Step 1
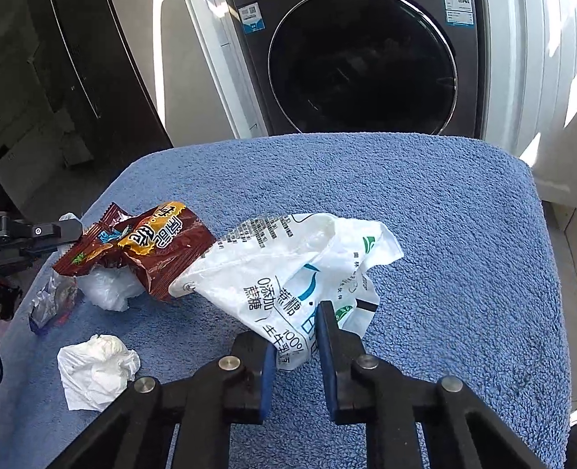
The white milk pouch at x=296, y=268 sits 107 millimetres from the camera.
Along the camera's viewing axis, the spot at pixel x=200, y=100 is 748 millimetres out.
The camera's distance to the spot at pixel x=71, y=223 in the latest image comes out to 171 millimetres.
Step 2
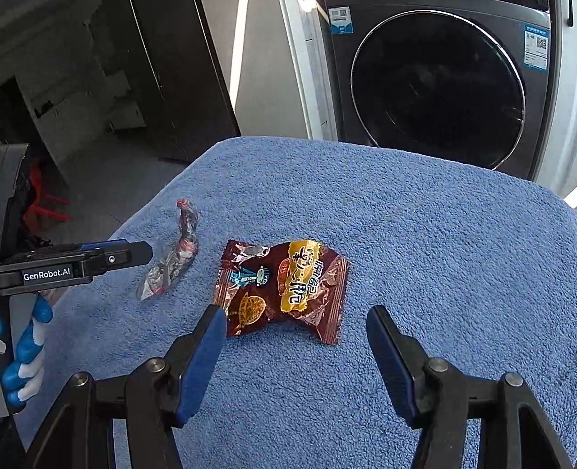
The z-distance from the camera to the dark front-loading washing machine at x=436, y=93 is 555 millimetres.
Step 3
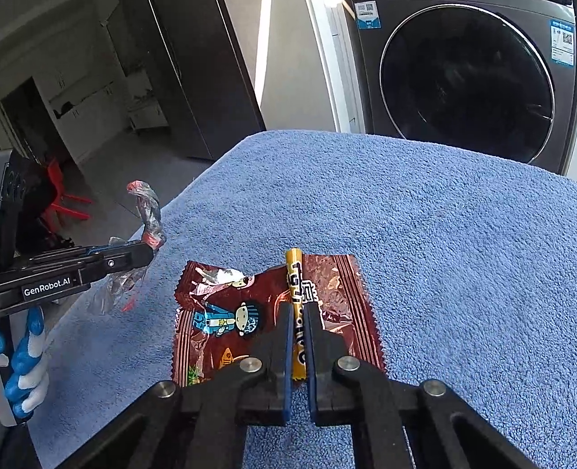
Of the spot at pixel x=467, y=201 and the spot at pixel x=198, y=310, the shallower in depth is the spot at pixel x=198, y=310.
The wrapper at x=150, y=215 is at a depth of 214 millimetres.
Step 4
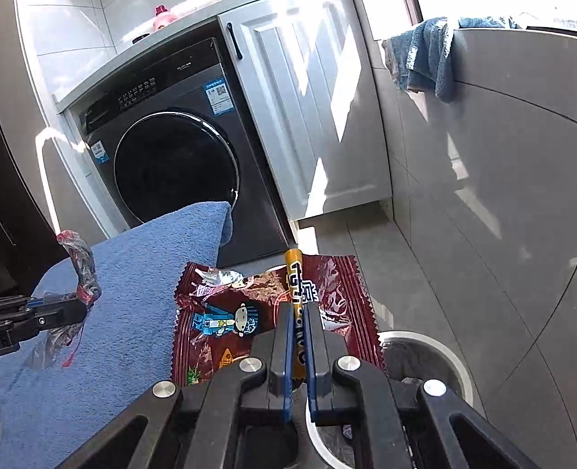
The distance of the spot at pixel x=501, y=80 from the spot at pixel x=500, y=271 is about 298 millimetres.
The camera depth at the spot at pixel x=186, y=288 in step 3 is 150 millimetres.
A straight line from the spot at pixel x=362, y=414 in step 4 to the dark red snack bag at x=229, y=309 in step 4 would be 97 millimetres long.
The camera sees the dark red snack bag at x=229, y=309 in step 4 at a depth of 140 millimetres.
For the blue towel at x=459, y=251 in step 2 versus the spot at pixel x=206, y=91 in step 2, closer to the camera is the blue towel at x=459, y=251 in step 2.
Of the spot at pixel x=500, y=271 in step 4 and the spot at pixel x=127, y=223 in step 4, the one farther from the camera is the spot at pixel x=127, y=223 in step 4.
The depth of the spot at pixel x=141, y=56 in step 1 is 682 millimetres.
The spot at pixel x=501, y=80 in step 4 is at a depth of 226 millimetres.
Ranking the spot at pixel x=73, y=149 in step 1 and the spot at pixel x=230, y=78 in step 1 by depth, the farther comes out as the spot at pixel x=73, y=149 in step 1.
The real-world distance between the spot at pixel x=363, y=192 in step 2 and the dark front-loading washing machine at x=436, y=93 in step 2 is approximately 490 millimetres.
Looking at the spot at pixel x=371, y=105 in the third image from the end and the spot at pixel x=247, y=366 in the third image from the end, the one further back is the spot at pixel x=371, y=105 in the third image from the end.
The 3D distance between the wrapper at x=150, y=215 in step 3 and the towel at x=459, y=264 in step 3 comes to 259 millimetres.
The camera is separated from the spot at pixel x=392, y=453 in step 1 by 43 millimetres.
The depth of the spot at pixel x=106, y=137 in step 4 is 793 millimetres.
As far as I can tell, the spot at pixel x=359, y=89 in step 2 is 685 millimetres from the camera.
